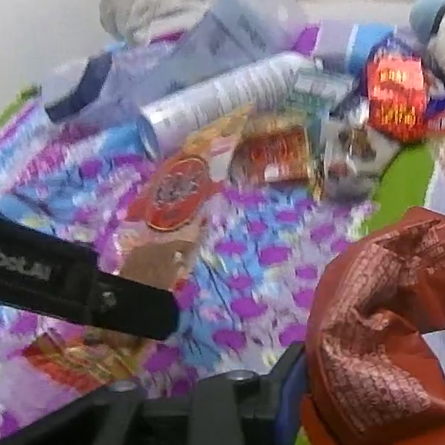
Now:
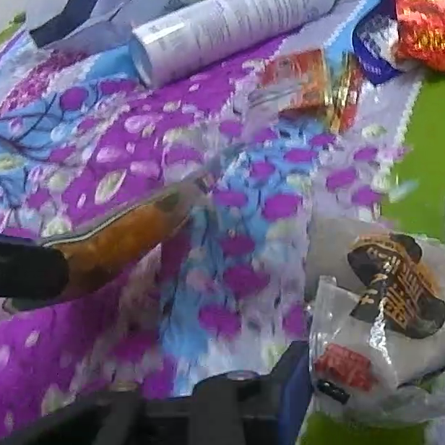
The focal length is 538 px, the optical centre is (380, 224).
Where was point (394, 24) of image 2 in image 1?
[365, 101]
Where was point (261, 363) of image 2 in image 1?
[263, 367]
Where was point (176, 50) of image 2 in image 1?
[179, 128]
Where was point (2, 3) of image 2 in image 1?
[1, 76]
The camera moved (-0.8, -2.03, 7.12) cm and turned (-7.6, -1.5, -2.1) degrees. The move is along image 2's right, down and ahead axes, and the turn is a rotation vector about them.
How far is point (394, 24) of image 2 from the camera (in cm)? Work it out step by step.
In image 1: (365, 101)
Lens distortion: too large to triangulate
Depth: about 41.8 cm
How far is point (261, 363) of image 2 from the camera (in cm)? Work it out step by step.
In image 1: (263, 367)
Lens distortion: too large to triangulate
Depth: about 21.4 cm
